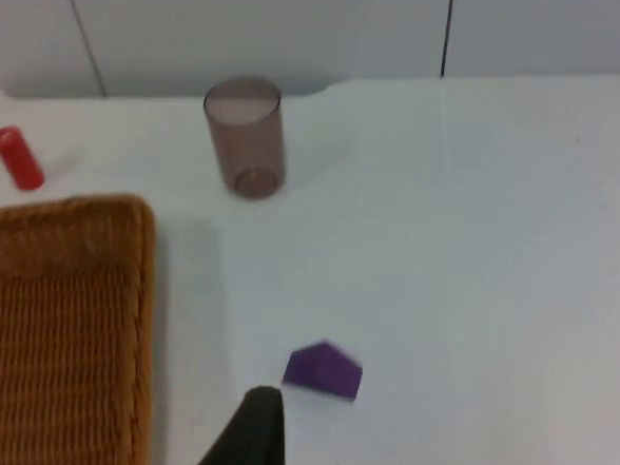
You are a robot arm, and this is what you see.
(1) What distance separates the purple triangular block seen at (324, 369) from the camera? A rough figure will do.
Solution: ~18 inches
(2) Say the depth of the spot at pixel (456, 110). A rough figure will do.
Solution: ~28 inches
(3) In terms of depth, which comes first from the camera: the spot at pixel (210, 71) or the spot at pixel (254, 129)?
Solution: the spot at pixel (254, 129)
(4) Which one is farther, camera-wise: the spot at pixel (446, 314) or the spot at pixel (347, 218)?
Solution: the spot at pixel (347, 218)
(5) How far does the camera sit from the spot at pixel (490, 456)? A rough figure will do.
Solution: ~18 inches
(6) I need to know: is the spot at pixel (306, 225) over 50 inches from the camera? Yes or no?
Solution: no
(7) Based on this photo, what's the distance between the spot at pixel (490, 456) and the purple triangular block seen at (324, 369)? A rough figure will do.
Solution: ~5 inches
